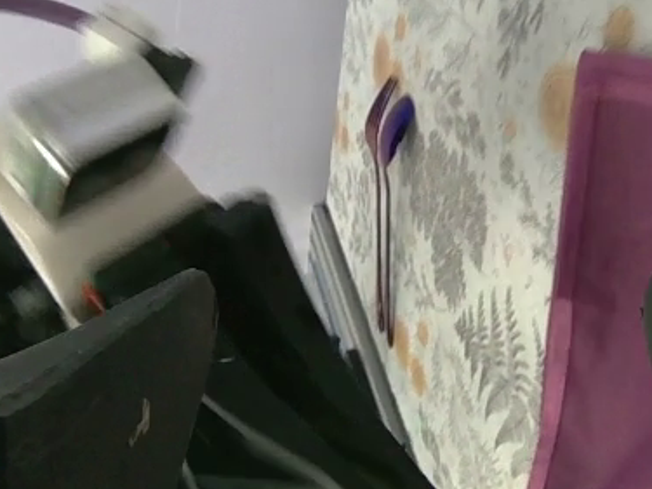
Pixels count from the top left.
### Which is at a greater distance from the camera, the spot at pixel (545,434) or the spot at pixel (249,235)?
That would be the spot at pixel (545,434).

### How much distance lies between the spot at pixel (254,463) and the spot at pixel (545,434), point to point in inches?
Looks like 5.6 inches.

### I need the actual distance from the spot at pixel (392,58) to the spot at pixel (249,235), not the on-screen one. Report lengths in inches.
Roughly 13.8 inches in a straight line.

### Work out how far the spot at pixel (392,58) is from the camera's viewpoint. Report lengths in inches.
Its depth is about 22.2 inches.

